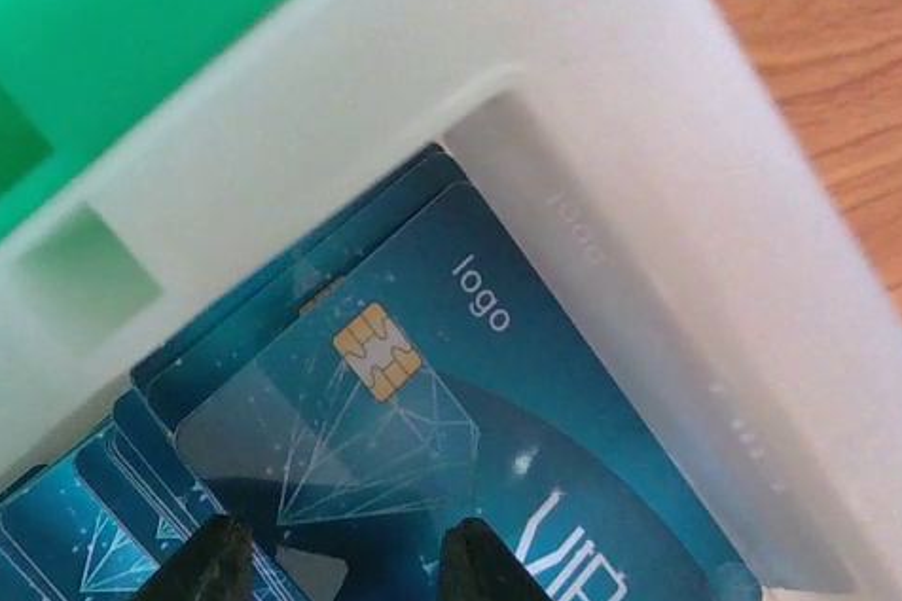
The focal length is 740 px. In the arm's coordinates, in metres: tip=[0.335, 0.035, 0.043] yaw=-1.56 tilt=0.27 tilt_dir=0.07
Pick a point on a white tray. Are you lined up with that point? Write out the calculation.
White tray: at (573, 52)
Going straight down, the gripper lands at: (356, 540)
Offset right in the picture ≈ 0.014 m
Offset up in the picture ≈ 0.056 m
Picture right, in the arm's axes = (cos(yaw), sin(yaw)) = (cos(-1.56), sin(-1.56)) = (0.011, -1.000)
Picture up, in the arm's axes = (-sin(yaw), cos(yaw)) = (1.000, 0.011)
Move = offset right · picture right + offset up · picture up = 0.014 · (0.011, -1.000) + 0.056 · (1.000, 0.011) = (0.056, -0.013) m
Goal = tip + move = (0.335, 0.035) + (0.056, -0.013) = (0.391, 0.022) m
Distance to move = √(0.056² + (-0.013)²) = 0.057 m
Lined up (within 0.02 m)? 0.057 ≥ 0.02, so no
